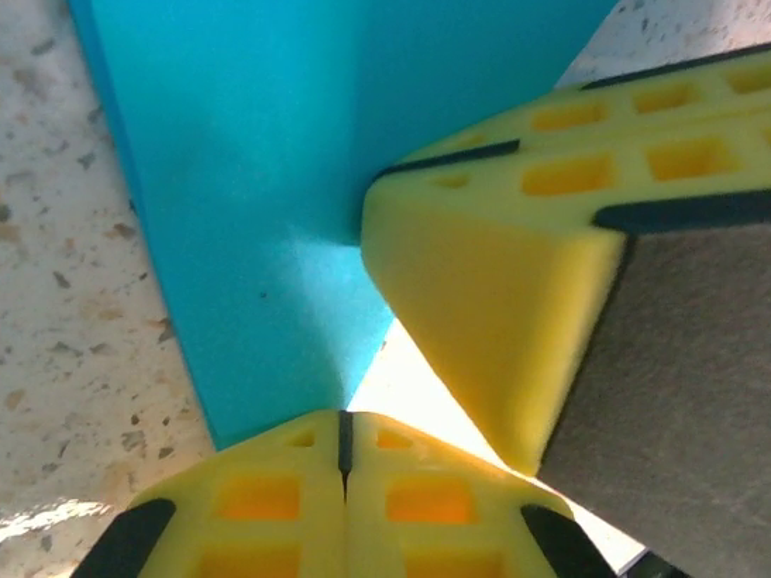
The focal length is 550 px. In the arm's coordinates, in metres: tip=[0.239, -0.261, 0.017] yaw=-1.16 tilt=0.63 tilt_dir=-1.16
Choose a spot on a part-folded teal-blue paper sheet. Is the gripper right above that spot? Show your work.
Part-folded teal-blue paper sheet: at (278, 48)
Where the gripper would land: (325, 416)
Error right in the picture ≈ -0.005 m
Error up in the picture ≈ 0.063 m
Picture right, in the arm's axes = (cos(yaw), sin(yaw)) = (cos(-1.16), sin(-1.16)) = (0.399, -0.917)
Picture up, in the arm's axes = (-sin(yaw), cos(yaw)) = (0.917, 0.399)
Move = error right × picture right + error up × picture up = -0.005 × (0.399, -0.917) + 0.063 × (0.917, 0.399) = (0.056, 0.030) m
Target = tip + move = (0.239, -0.261) + (0.056, 0.030) = (0.295, -0.231) m
Distance to move = √(0.056² + 0.030²) = 0.064 m
Lined up (within 0.02 m)? 0.064 ≥ 0.02, so no
